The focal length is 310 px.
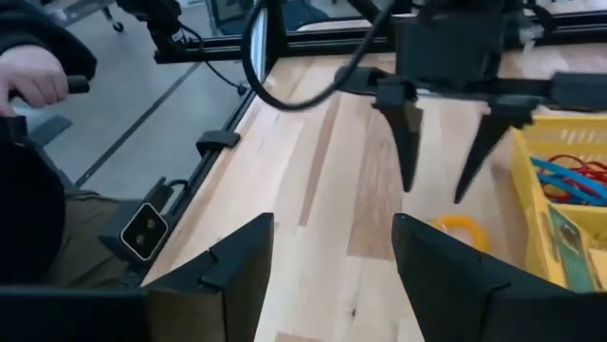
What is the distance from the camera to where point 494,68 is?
20.6 cm

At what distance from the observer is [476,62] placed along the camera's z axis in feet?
0.582

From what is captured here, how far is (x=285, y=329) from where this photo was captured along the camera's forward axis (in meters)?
0.237

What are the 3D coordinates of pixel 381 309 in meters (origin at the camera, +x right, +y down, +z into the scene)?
(0.061, 0.105, 0.237)

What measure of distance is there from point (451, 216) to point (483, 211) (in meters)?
0.031

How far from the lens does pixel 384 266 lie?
0.860 ft

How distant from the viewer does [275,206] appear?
0.328 m

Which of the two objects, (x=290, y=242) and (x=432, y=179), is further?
(x=432, y=179)

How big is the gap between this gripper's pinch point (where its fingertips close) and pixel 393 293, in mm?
167

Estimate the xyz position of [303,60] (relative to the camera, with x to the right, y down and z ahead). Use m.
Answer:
(0.002, -0.211, 0.574)

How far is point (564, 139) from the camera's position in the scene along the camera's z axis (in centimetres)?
28.6

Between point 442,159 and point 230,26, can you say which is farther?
point 230,26

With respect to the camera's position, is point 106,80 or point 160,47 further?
point 106,80

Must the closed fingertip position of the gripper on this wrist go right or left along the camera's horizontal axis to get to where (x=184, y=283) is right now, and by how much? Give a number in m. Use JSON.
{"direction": "left", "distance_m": 0.033}

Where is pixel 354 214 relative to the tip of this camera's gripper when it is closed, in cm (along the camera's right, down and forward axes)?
(4.0, 2.2, 19.6)

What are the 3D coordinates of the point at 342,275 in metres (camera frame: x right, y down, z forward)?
(0.034, 0.087, 0.261)

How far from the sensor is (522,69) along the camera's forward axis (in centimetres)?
44.1

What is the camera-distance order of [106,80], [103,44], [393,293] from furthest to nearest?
[103,44] → [106,80] → [393,293]

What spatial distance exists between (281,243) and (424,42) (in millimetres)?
205

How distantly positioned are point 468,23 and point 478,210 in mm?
181

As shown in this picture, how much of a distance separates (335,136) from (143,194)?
151.3 cm

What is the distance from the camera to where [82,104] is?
2.495 metres

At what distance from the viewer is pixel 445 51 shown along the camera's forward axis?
183 millimetres

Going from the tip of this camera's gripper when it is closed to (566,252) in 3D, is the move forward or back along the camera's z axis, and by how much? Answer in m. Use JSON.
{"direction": "forward", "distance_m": 0.069}

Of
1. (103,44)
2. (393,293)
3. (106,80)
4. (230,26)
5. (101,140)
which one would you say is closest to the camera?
(393,293)

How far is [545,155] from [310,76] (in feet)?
1.153

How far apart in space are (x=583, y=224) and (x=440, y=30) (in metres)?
0.167
